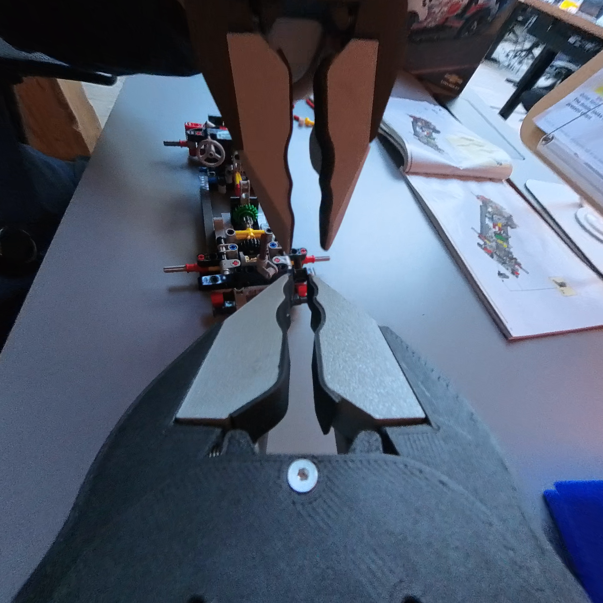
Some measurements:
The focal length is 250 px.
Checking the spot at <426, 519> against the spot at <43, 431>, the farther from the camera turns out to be the spot at <43, 431>.
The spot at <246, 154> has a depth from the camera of 12.3 cm.
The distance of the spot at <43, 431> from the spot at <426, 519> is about 19.1 cm.
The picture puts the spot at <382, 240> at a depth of 28.1 cm.
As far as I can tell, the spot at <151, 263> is 20.6 cm from the camera.
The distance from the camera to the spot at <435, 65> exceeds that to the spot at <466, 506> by 55.6 cm.
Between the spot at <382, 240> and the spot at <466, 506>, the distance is 26.5 cm.
